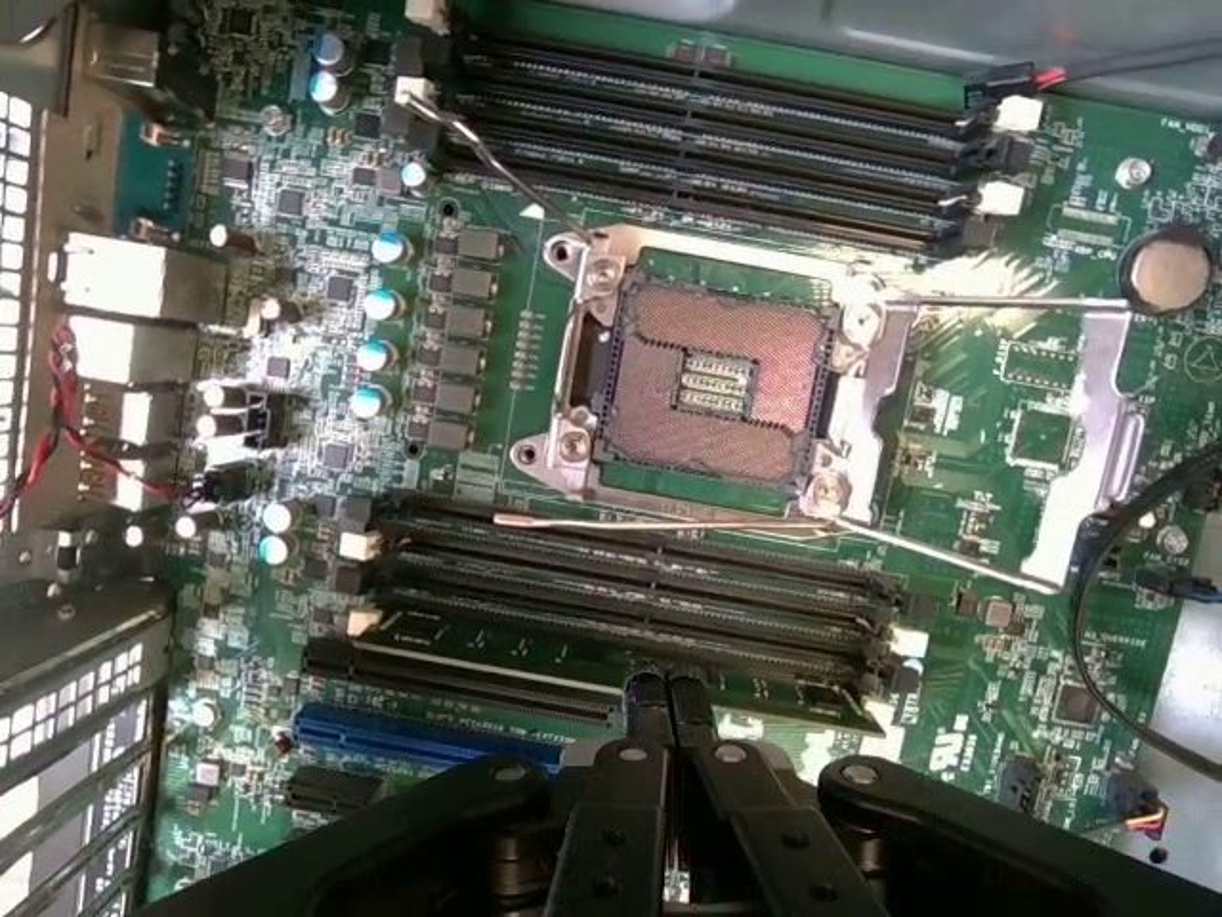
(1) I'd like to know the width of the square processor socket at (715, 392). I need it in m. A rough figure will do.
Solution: Looks like 0.06 m.
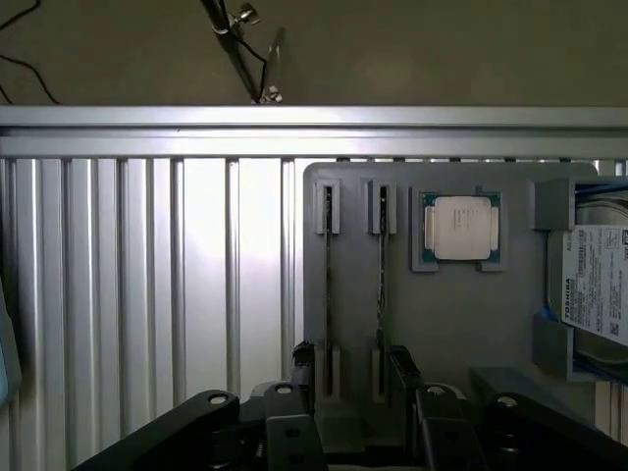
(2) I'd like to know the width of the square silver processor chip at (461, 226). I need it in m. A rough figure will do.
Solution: Looks like 0.05 m.
